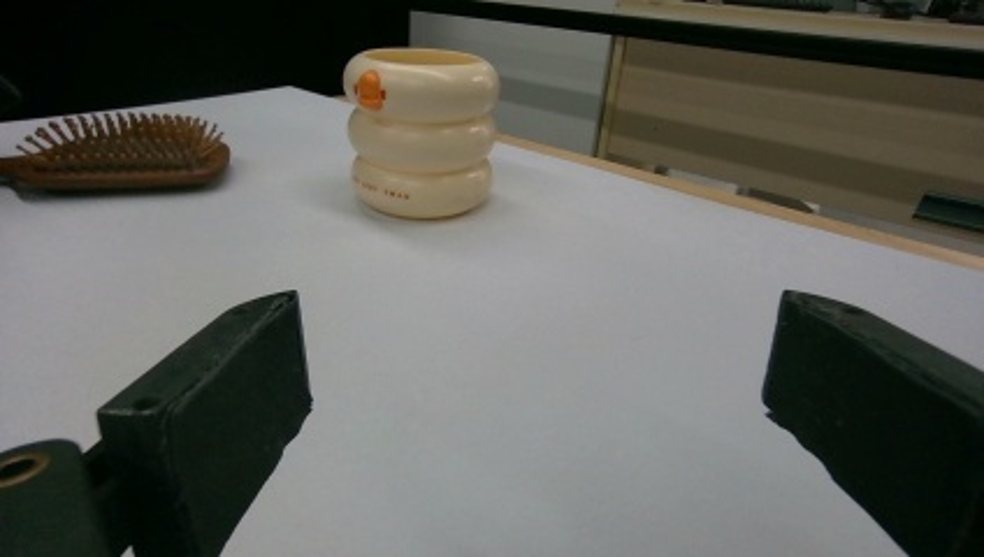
width (the cup at <421, 131>): 0.097 m
depth of the cup at <421, 131>: 0.315 m
lens-to-brush at <124, 149> distance: 0.365 m
spatial distance the cup at <421, 131> to the brush at <124, 149>: 0.229 m
